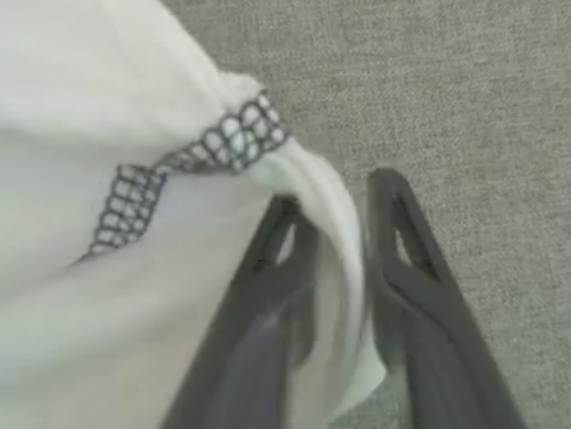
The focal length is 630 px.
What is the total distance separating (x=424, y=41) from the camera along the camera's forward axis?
148 mm

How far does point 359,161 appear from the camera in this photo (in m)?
0.14

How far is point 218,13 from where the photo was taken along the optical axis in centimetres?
14.7

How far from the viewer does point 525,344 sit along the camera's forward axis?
0.14m

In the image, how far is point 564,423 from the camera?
144mm

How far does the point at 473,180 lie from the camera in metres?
0.15

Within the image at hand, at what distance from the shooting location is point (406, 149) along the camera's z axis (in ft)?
0.48

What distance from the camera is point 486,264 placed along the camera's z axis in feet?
0.47

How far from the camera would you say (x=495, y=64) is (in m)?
0.15
